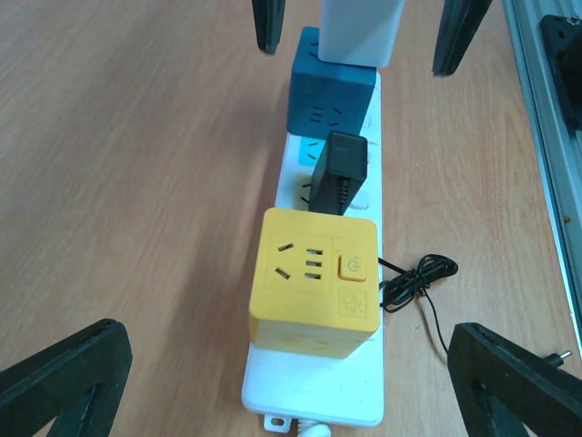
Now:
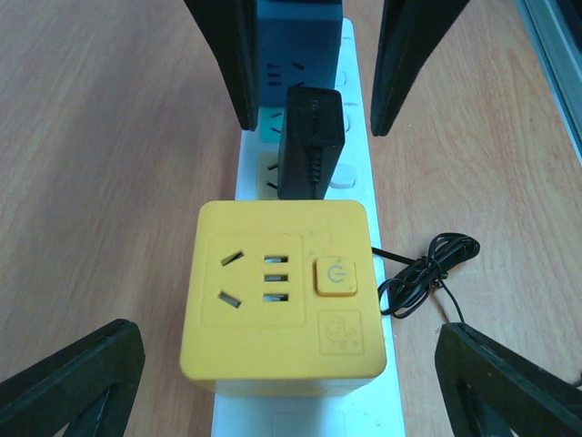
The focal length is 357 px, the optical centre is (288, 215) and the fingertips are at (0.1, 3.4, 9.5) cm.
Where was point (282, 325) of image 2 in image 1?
[315, 293]
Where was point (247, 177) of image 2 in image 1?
[285, 191]
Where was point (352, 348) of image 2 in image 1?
[358, 313]
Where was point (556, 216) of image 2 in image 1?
[522, 253]
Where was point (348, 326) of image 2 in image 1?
[358, 300]
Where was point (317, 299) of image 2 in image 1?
[339, 281]
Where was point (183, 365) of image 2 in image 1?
[251, 309]
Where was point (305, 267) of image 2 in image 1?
[333, 259]
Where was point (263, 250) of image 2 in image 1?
[306, 245]
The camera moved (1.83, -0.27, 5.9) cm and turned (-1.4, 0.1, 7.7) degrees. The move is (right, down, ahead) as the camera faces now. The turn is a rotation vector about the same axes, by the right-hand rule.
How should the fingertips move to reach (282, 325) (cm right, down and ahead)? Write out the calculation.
In image 1: (315, 293)
Lens distortion: small
Corrected for the turn = (315, 293) rotated by (1.4, -0.1, -7.7) degrees = (324, 280)
Shift in y = 280 - 325 = -45 px
Pixels from centre = 280 - 215 = 65 px
Depth = (focal length · move down - pixels from centre · move ahead) / shift = (357 · (-0.27) - 65 · 5.9) / (-45) = (-96.39 - 383.5) / (-45) = -479.89 / (-45) = 10.7 cm
Right of the camera = (x - centre x) · depth / focal length = (282 - 288) · 10.7 / 357 = -0.2 cm
Down from the camera = (y - centre y) · depth / focal length = (325 - 215) · 10.7 / 357 = 3.3 cm
Offset = (right, down, depth) - fingertips = (-0.2, 3.3, 10.7) - (0.1, 3.4, 9.5) = (-0.3, -0.1, 1.2) cm
Between the fingers? maybe
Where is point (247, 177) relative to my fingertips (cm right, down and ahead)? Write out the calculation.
In image 1: (285, 191)
Lens distortion: small
Corrected for the turn = (285, 191) rotated by (1.4, -0.1, -7.7) degrees = (281, 183)
Shift in x = 281 - 247 = 34 px
Pixels from centre = 281 - 288 = -7 px
Depth = (focal length · move right - pixels from centre · move ahead) / shift = (357 · 1.83 - (-7) · 5.9) / 34 = (653.31 - (-41.3)) / 34 = 694.61 / 34 = 20.4 cm
Right of the camera = (x - centre x) · depth / focal length = (247 - 288) · 20.4 / 357 = -2.3 cm
Down from the camera = (y - centre y) · depth / focal length = (177 - 215) · 20.4 / 357 = -2.2 cm
Offset = (right, down, depth) - fingertips = (-2.3, -2.2, 20.4) - (0.1, 3.4, 9.5) = (-2.4, -5.6, 10.9) cm
Between the fingers? no
